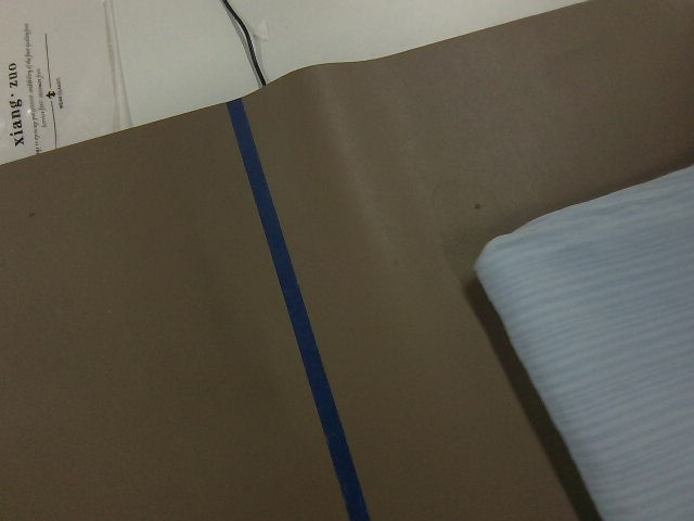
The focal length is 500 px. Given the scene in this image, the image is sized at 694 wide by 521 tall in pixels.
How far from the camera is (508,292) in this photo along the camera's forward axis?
0.931ft

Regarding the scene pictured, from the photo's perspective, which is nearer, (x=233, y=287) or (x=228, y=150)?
(x=233, y=287)

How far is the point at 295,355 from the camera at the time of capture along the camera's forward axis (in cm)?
27.8

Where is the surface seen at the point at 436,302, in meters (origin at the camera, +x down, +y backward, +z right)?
(0.022, -0.285, 0.050)

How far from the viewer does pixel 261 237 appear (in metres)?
0.30

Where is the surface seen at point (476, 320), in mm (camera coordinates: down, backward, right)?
(32, -282, 72)

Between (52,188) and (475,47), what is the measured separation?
0.28 metres

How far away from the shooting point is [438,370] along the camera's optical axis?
0.27 m

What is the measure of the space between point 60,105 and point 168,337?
27.6cm

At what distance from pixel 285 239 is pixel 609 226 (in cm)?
19.1

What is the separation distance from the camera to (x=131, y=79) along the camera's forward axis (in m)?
0.44

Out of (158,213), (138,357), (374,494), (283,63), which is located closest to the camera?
(374,494)

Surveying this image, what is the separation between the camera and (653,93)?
0.32m

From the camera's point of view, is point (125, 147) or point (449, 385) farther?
point (125, 147)

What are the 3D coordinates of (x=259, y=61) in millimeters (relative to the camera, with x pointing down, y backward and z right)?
(-179, -447, -78)

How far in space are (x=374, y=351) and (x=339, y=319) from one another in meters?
0.03

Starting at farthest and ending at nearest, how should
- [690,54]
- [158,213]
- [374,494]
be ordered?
[690,54] → [158,213] → [374,494]

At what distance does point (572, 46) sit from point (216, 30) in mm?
302

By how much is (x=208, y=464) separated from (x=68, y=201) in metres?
0.18

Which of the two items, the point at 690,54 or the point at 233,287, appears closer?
the point at 233,287

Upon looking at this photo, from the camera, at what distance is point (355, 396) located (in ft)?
0.89

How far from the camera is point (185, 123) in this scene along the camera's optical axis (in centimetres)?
31.8

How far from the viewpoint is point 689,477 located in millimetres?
258
